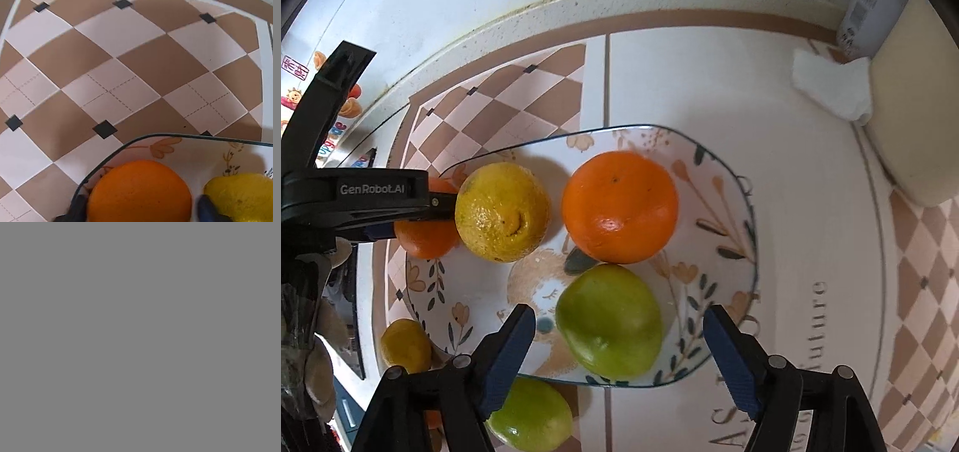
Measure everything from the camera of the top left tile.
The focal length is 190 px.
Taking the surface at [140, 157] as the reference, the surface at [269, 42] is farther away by 1.8 in.
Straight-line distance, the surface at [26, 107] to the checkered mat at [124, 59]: 3.7 in.
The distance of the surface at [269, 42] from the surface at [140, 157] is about 7.6 in.
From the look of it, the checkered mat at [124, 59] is 6.2 in from the camera.
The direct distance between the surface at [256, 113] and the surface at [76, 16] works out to 7.6 in.
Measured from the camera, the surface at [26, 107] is 5.8 in away.
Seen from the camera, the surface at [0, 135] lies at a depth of 5.6 in.
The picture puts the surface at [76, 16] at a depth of 6.3 in.
